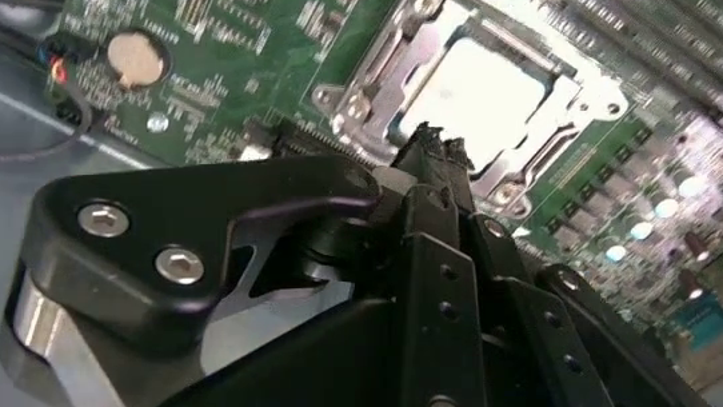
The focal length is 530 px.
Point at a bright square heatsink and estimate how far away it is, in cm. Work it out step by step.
Location: (479, 96)
Opposite edges: (426, 82), (525, 133)
Span in the image = sqrt((525 - 426)**2 + (133 - 82)**2) = 111 px
Physical span ~ 4.2 cm
Distance from the camera = focal length * physical span / span in the image = 530 * 4.2 / 111 = 20.1 cm
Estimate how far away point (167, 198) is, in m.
0.080
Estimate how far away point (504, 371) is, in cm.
8.5
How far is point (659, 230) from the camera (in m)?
0.227
